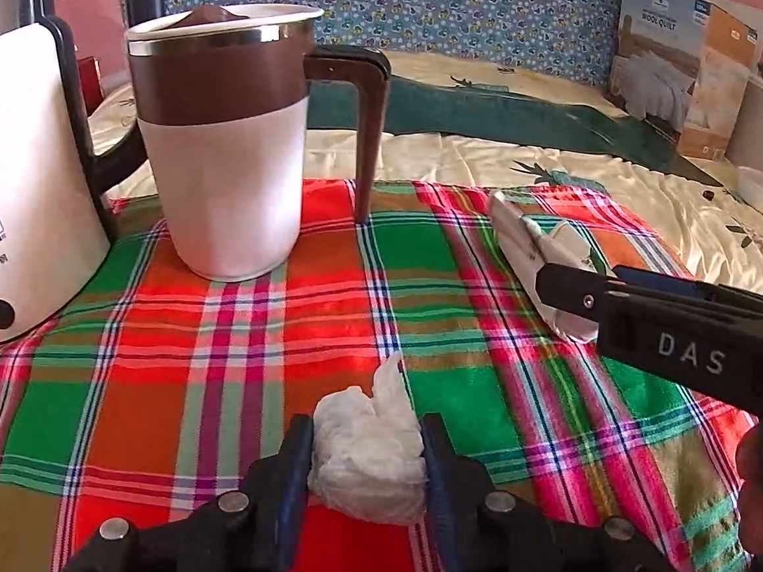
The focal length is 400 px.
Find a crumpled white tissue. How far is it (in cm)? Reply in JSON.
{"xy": [367, 462], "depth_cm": 9.6}
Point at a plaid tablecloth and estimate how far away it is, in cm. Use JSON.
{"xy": [111, 420], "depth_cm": 14.2}
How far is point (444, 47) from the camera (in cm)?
104.6
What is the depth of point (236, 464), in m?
0.14
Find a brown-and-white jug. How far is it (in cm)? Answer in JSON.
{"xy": [229, 151], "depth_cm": 14.9}
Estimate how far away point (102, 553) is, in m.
0.05
